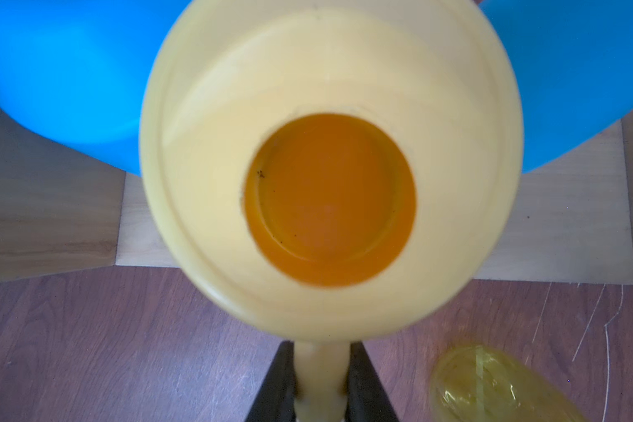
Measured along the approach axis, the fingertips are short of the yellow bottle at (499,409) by 0.082 m.
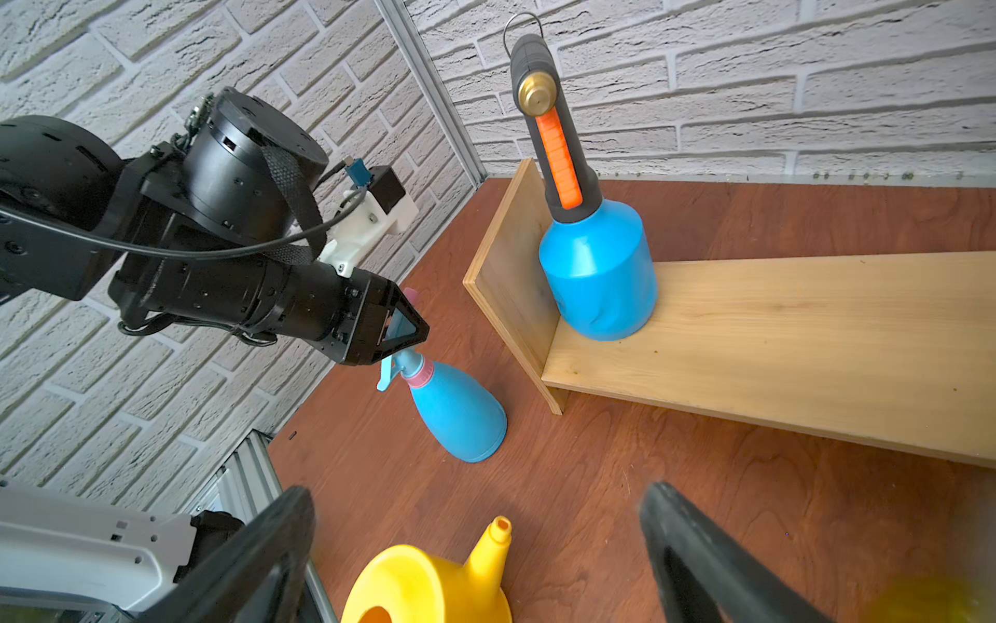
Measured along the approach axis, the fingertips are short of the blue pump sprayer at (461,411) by 0.232 m.
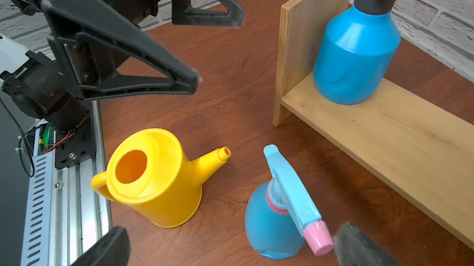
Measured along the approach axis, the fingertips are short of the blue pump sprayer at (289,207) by 0.049 m.
